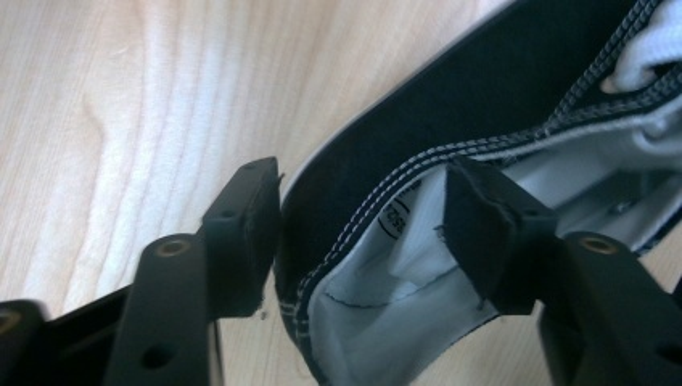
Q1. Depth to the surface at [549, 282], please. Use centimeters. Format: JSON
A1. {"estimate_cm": 7.3}

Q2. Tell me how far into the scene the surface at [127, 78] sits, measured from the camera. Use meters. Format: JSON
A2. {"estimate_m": 0.144}

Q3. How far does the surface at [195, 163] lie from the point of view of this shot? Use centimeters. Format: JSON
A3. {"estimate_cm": 14.6}

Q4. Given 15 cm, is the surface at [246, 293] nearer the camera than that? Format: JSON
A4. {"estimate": true}

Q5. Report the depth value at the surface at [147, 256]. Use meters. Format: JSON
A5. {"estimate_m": 0.070}

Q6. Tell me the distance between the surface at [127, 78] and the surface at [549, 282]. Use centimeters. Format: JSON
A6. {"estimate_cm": 16.4}

